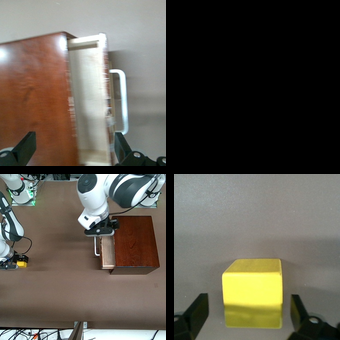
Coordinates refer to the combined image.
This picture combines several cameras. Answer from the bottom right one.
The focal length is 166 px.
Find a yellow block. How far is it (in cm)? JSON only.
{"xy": [252, 292], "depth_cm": 13.6}
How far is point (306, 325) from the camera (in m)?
0.104
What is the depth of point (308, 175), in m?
0.166
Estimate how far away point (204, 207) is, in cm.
17.8
